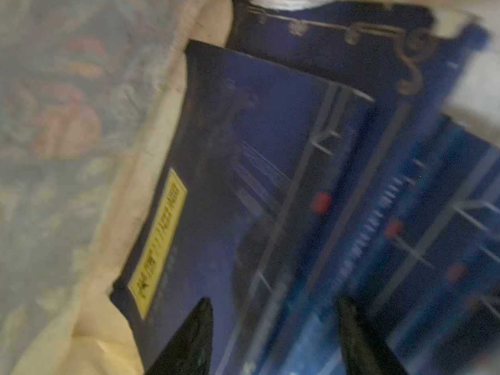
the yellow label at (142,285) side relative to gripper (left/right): left
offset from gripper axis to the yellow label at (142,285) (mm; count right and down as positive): -85, 50
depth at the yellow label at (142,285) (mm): 168
